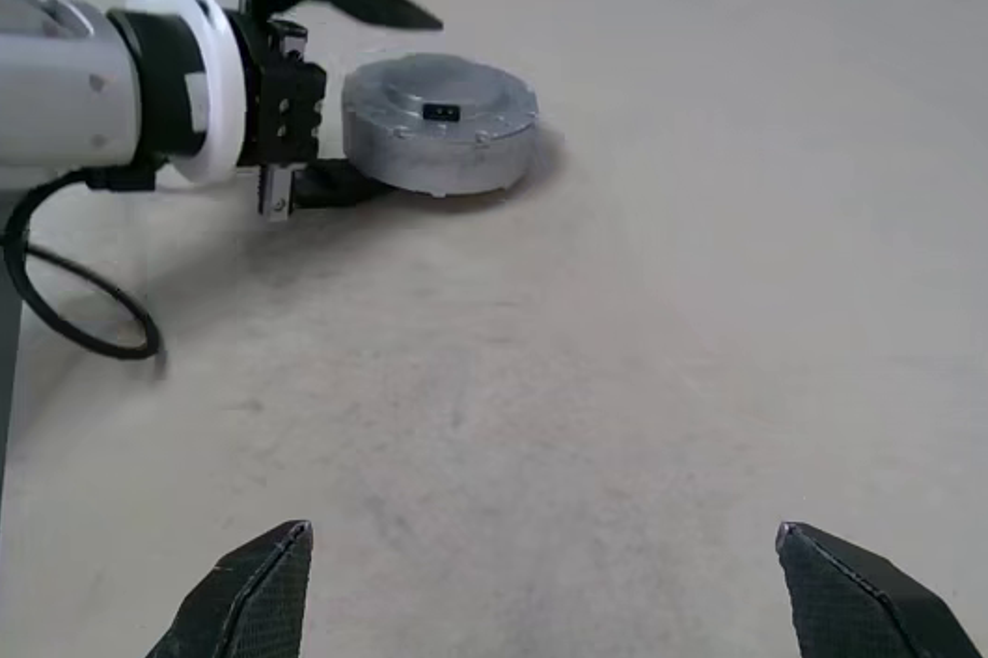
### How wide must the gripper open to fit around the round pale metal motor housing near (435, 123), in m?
Around 0.083 meters

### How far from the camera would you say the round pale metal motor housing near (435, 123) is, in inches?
Around 12.2 inches

